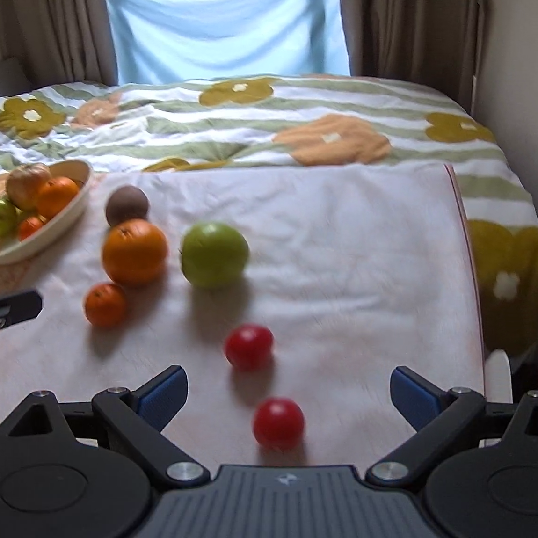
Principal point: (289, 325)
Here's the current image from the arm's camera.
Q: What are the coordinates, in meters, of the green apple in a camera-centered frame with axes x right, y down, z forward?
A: -0.053, -0.026, 0.255
